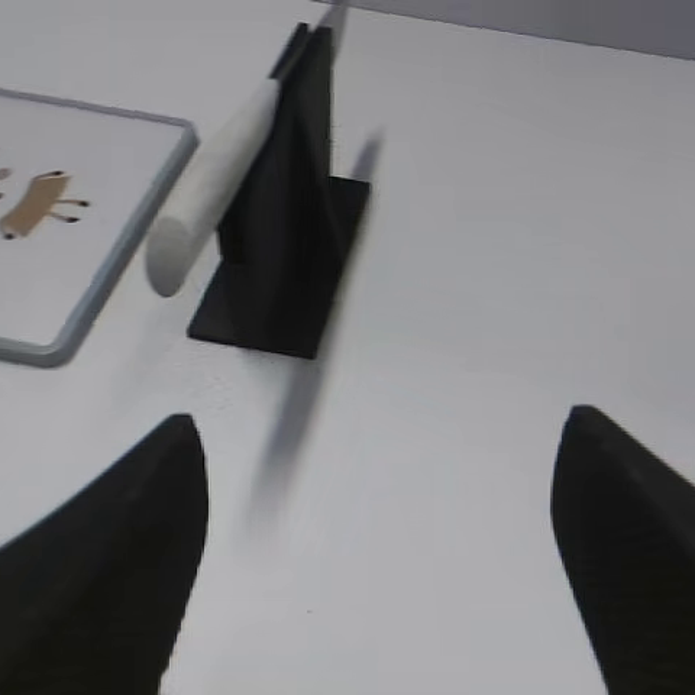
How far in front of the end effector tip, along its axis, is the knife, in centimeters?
19.6 cm.
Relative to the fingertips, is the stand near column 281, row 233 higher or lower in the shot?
Higher.
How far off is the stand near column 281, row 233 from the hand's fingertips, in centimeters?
29.6 cm.
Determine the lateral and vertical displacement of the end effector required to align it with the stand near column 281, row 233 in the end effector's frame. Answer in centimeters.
Left 5.3 cm, then down 4.8 cm.
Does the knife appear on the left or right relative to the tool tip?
Left.
